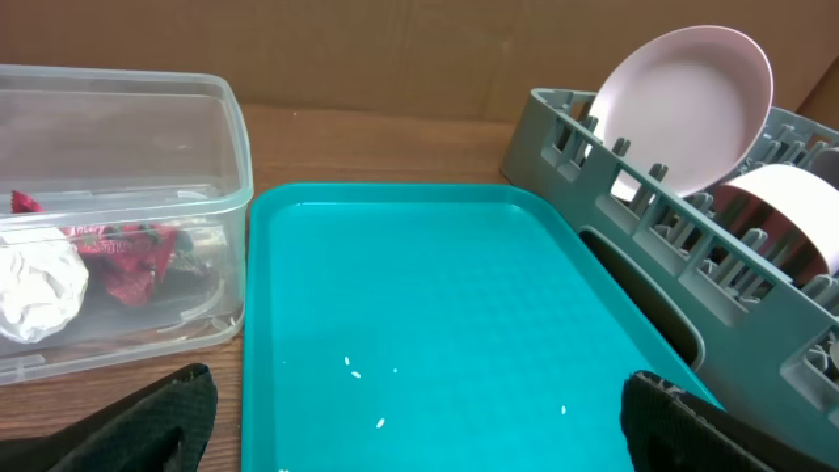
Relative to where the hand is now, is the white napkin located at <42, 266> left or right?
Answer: Left.
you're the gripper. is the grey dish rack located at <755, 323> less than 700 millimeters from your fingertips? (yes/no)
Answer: Yes.
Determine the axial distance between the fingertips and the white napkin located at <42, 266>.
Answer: 0.122 meters.
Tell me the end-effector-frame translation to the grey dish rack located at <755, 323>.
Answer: Right by 0.223 meters, then down by 0.102 meters, then forward by 0.156 meters.
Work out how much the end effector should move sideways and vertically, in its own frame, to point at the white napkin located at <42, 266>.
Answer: Left by 0.200 meters, then down by 0.040 meters.
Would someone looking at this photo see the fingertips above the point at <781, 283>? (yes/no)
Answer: No.
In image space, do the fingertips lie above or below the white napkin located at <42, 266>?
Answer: Below.
